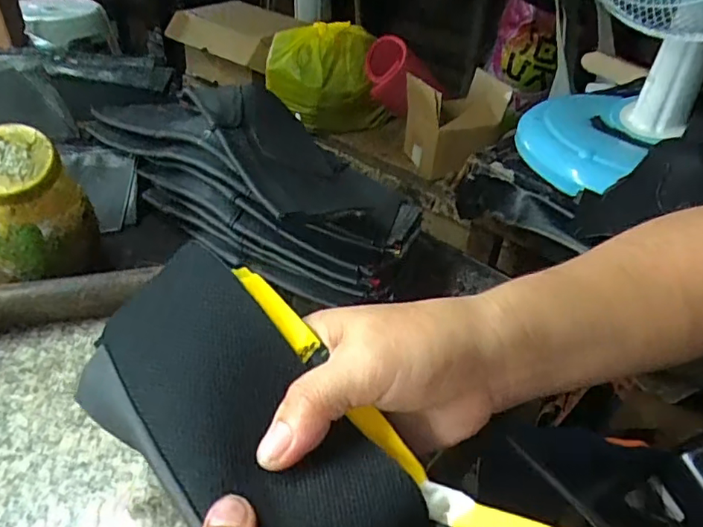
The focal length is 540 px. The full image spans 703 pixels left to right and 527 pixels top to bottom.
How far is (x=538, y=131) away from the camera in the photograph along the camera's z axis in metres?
0.730

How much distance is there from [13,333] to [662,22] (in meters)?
0.670

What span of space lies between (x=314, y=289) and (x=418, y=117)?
2.351ft

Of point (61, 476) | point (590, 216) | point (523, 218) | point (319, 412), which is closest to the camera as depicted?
point (319, 412)

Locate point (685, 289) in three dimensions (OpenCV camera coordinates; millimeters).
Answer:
(168, 13, 274)

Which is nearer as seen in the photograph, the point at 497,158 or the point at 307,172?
the point at 307,172

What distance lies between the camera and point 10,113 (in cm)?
47.0

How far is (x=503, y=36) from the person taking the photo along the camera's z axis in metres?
1.777

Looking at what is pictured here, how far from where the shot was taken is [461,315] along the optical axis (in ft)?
0.750

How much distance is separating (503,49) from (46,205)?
5.846 feet

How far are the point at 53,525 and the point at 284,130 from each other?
29.1cm

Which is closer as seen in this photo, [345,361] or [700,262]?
[345,361]

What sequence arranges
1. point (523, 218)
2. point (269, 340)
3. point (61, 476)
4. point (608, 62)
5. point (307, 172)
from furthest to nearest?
1. point (608, 62)
2. point (523, 218)
3. point (307, 172)
4. point (61, 476)
5. point (269, 340)

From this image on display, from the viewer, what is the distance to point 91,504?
0.252 metres

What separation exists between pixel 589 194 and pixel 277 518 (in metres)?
0.568

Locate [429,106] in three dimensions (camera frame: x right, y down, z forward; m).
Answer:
(0.137, -0.276, 0.956)

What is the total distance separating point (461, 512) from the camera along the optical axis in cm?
20.9

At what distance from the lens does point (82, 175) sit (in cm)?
46.0

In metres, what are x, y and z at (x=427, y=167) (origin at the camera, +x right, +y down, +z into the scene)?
(0.149, -0.187, 1.064)

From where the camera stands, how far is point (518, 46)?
6.052ft

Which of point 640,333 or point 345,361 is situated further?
point 640,333

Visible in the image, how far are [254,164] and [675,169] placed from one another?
528mm

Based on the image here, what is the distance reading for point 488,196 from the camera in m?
0.741
